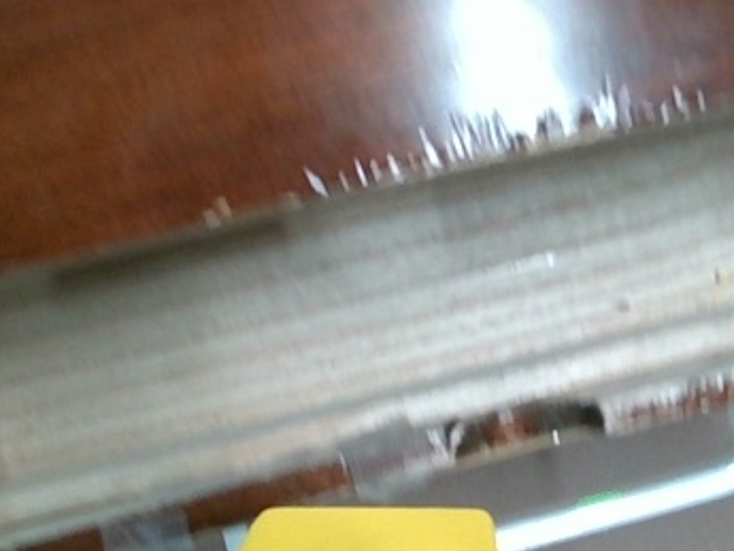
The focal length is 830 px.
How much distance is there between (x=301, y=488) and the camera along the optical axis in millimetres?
216

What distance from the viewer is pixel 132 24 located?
18.8 centimetres

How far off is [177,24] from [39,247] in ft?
0.188

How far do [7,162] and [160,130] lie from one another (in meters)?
0.033

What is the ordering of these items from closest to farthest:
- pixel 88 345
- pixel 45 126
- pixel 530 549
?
pixel 45 126
pixel 88 345
pixel 530 549

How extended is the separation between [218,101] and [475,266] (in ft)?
0.384

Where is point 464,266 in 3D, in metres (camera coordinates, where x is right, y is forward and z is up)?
(0.033, 0.275, 0.003)

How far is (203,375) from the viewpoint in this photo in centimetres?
27.0

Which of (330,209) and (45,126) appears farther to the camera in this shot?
(330,209)

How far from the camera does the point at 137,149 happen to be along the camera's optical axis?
0.186 meters

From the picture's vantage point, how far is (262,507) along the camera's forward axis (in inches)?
8.40

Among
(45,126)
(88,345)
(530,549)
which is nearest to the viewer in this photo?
(45,126)

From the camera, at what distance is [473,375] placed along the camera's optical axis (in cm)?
26.0

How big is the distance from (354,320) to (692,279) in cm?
11.7

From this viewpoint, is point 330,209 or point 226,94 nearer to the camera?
point 226,94

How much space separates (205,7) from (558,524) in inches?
7.27

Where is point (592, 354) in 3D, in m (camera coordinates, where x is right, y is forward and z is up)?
(0.067, 0.240, -0.023)

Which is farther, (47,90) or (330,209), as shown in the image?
(330,209)

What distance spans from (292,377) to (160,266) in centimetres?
5.6

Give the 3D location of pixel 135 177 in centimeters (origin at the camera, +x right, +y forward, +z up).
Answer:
(-5.0, 18.5, 2.1)

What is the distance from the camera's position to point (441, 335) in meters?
0.273

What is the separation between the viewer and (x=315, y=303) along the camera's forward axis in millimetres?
274

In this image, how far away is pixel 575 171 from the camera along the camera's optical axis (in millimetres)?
279
